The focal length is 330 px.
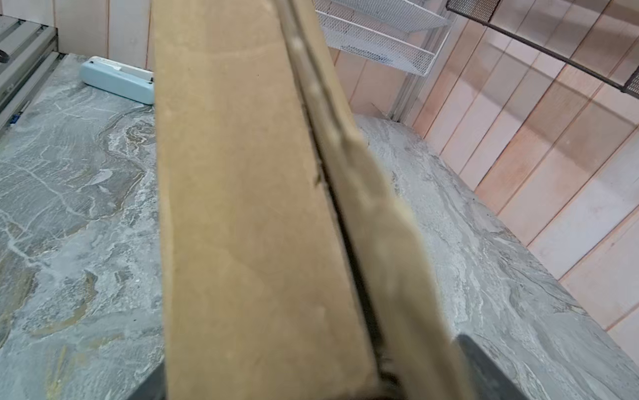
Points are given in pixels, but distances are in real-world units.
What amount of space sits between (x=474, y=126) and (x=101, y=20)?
729mm

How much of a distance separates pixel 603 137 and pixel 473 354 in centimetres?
56.5

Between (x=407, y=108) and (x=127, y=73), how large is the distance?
24.53 inches

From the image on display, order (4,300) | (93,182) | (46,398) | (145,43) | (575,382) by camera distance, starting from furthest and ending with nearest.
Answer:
(145,43) > (575,382) > (93,182) > (4,300) > (46,398)

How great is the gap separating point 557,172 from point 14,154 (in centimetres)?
71.7

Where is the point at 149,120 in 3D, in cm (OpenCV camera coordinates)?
(-23.4, -10.5, 45.6)

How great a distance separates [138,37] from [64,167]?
36.4cm

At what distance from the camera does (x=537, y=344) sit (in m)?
0.401

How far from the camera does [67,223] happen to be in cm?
30.2

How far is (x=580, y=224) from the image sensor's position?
1.654 ft

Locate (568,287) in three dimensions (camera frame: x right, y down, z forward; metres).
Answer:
(0.375, 0.120, 0.514)

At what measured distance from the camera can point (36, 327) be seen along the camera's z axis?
23.9 cm

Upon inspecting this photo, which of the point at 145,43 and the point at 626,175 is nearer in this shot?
the point at 626,175

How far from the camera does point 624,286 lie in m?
0.457

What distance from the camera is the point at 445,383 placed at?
6.3 centimetres

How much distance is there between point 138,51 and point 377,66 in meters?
0.505

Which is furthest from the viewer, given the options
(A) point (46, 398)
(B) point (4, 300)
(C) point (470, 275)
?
(C) point (470, 275)

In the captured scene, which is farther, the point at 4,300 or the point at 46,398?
the point at 4,300

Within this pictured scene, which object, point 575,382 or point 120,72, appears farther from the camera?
point 120,72

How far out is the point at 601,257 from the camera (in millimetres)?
480

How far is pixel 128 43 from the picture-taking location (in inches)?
23.68

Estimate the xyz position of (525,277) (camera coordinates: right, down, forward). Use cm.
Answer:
(29.8, 10.3, 49.4)

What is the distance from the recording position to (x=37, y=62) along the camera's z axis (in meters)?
0.491
